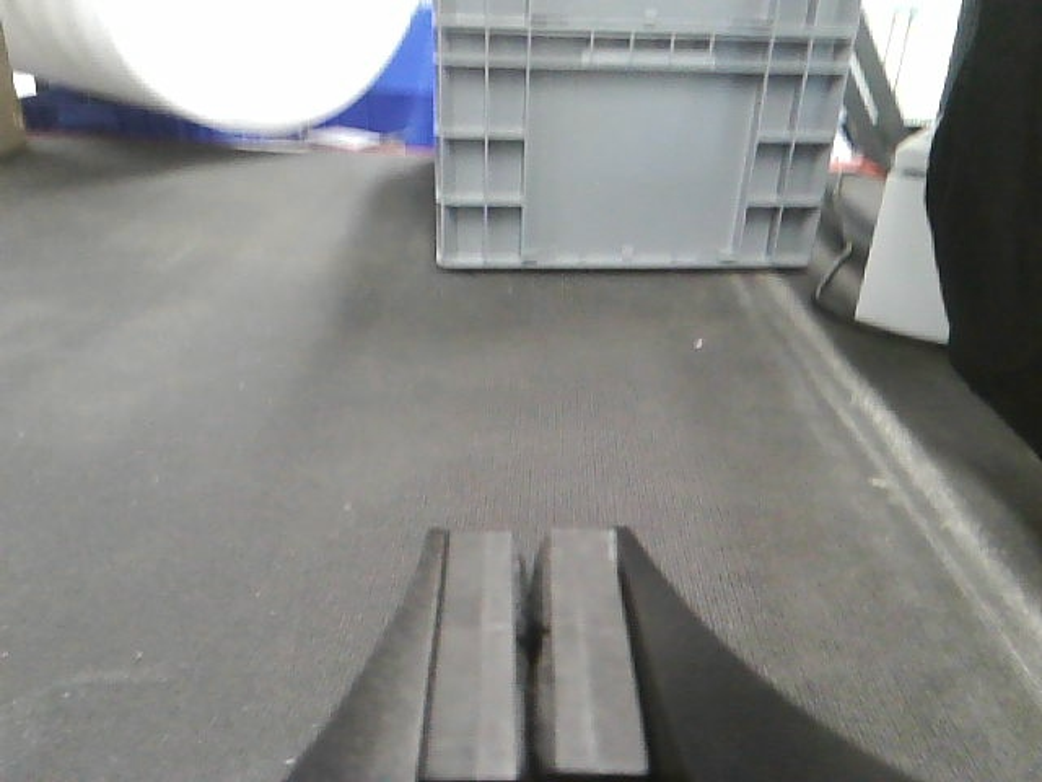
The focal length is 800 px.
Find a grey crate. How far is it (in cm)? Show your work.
Pixel: (643, 132)
Edge pixels: (438, 135), (832, 135)
Apparent size = 832 − 438 = 394 px
Physical size ≈ 37.4 cm
Depth = focal length × physical size / apparent size = 800 × 37.4 / 394 = 75.9 cm
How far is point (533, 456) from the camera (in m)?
0.505
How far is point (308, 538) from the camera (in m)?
0.425
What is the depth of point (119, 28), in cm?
103.1
